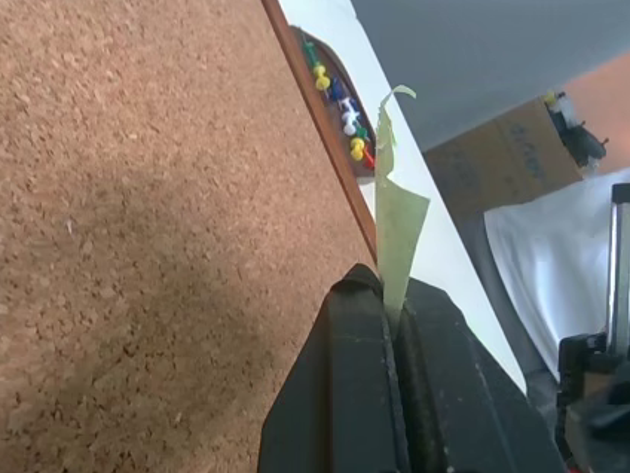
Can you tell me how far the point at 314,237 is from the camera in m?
0.219

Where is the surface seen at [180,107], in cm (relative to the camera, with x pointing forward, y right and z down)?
(17.1, -3.8, -3.7)

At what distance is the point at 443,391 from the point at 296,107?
216 millimetres

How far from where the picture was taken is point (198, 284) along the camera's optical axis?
0.144 m

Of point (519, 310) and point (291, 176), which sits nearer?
point (291, 176)

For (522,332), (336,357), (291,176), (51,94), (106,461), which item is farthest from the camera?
(522,332)

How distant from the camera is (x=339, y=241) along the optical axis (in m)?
0.243

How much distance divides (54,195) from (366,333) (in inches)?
2.89

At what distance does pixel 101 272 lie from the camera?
118mm

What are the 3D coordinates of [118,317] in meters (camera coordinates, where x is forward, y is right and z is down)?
(0.117, -0.039, 0.016)

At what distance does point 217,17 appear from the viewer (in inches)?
8.77

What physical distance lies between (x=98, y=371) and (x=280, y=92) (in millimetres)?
171

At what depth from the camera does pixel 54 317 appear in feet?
0.340

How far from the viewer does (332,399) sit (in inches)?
2.47

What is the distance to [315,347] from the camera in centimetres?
7.6

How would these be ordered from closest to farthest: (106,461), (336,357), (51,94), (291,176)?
(336,357), (106,461), (51,94), (291,176)

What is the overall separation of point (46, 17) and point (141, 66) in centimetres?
3.0

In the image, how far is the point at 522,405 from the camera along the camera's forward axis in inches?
2.64

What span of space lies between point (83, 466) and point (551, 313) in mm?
815

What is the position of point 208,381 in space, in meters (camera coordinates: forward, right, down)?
(0.133, -0.024, 0.033)

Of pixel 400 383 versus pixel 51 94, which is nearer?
pixel 400 383

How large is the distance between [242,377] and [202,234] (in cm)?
3.9

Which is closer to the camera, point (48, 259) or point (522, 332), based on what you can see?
point (48, 259)
